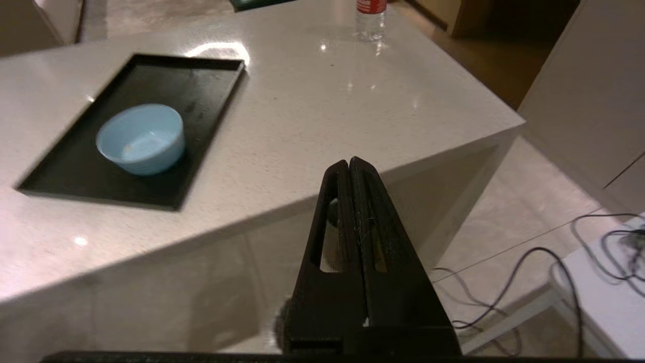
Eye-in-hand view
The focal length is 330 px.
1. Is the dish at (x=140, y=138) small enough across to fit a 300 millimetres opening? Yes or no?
yes
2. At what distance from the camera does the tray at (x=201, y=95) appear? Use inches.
around 23.7 inches
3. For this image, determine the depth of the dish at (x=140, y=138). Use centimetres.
around 53.1 centimetres
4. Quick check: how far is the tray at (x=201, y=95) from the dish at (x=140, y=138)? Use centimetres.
around 13.6 centimetres
